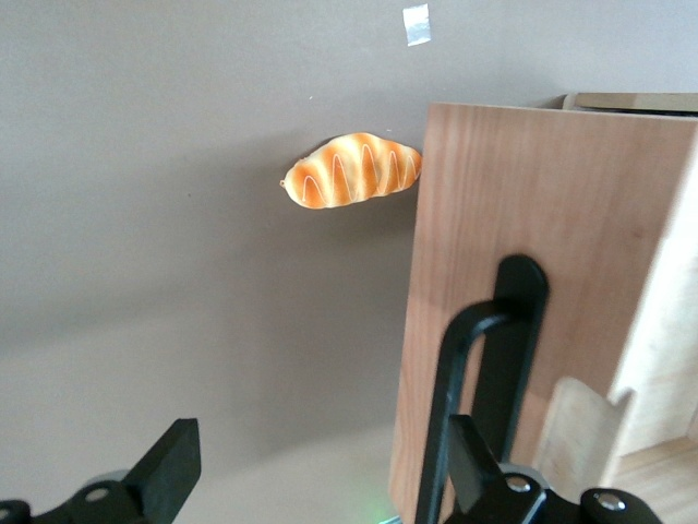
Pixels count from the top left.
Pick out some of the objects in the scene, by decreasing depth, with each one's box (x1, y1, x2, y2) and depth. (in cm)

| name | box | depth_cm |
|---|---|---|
| silver tape piece | [402, 3, 431, 47] | 38.3 |
| toy bread | [280, 133, 421, 209] | 37.3 |
| wooden box | [390, 104, 698, 524] | 15.0 |

